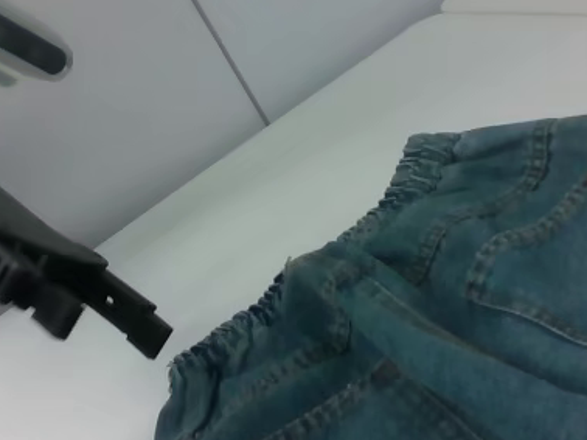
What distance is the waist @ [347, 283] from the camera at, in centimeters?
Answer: The waist @ [347, 283] appears at a camera distance of 49.7 cm.
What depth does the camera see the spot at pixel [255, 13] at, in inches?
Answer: The spot at pixel [255, 13] has a depth from the camera of 32.5 in.
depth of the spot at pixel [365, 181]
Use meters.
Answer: The z-distance from the camera to the spot at pixel [365, 181] is 0.655 m.
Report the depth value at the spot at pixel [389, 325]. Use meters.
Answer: The distance between the lens and the spot at pixel [389, 325] is 0.448 m.
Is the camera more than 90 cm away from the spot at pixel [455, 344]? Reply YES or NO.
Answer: NO
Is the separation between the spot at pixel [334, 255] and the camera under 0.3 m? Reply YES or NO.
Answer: NO
